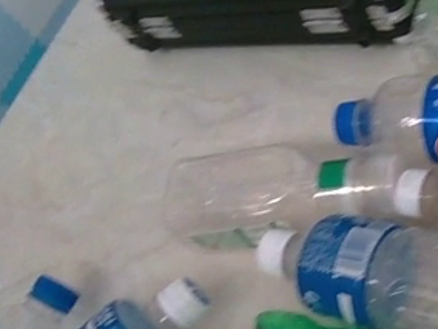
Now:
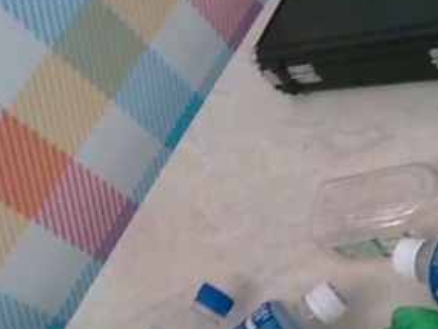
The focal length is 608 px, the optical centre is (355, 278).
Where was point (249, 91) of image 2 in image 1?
[99, 42]
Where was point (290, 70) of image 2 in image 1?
[143, 22]
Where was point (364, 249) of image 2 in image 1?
[227, 239]
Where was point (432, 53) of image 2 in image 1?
[304, 14]
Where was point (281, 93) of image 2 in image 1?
[136, 47]
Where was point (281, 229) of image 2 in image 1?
[135, 209]
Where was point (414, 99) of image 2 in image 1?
[285, 65]
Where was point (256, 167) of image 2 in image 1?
[107, 134]
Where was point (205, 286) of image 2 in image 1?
[42, 279]
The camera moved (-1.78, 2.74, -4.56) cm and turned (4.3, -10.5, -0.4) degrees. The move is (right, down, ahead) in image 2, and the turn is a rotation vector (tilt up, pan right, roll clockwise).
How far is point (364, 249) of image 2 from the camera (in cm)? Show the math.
Same point in image 1: (227, 239)
Lens distortion: small
With the camera's turn undone = (227, 239) rotated by (-4.3, 10.5, 0.4) degrees = (341, 285)
Disparity in y = 285 - 249 = 36 px
Pixels from centre = 285 - 278 = 7 px
Depth = (focal length · move down - pixels from centre · move ahead) / disparity = (608 · 2.74 - 7 · (-4.56)) / 36 = (1665.92 - (-31.92)) / 36 = 1697.84 / 36 = 47.2 cm
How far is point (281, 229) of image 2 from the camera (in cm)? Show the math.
Same point in image 1: (135, 209)
Lens distortion: small
With the camera's turn undone = (135, 209) rotated by (-4.3, 10.5, 0.4) degrees = (256, 256)
Disparity in y = 256 - 229 = 27 px
Pixels from centre = 256 - 278 = -22 px
Depth = (focal length · move down - pixels from centre · move ahead) / disparity = (608 · 2.74 - (-22) · (-4.56)) / 27 = (1665.92 - 100.32) / 27 = 1565.6 / 27 = 58.0 cm
